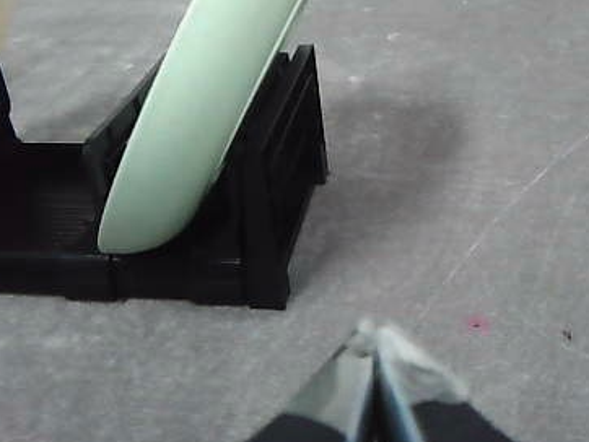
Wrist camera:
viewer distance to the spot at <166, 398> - 0.291 m
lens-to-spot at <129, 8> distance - 0.685 m
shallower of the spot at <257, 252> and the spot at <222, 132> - the spot at <222, 132>
